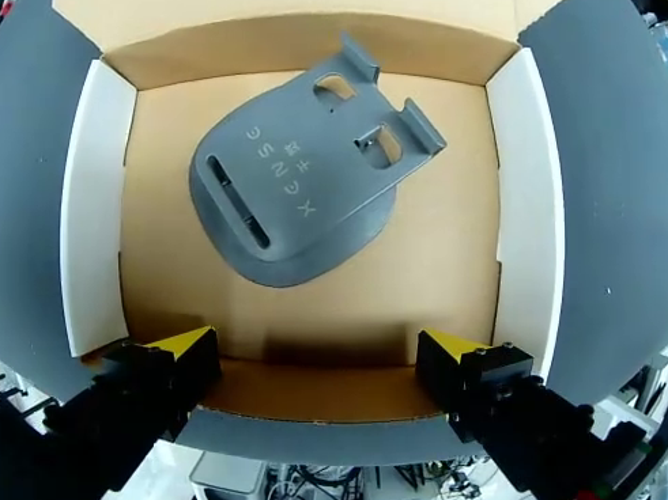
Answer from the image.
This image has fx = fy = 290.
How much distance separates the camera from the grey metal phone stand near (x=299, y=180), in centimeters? 9.5
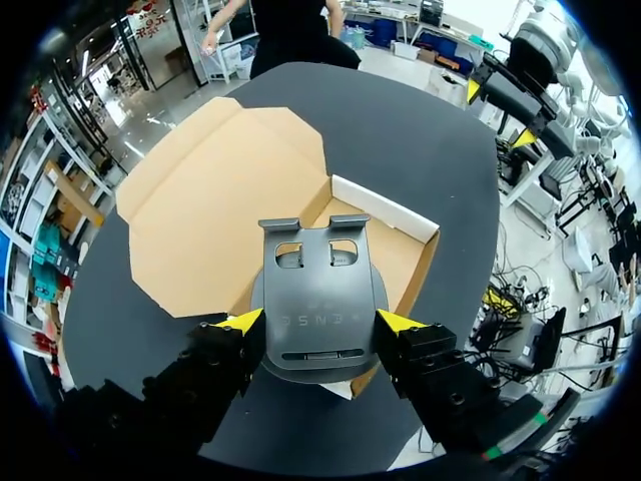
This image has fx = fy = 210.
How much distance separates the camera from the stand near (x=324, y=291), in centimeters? 9.8
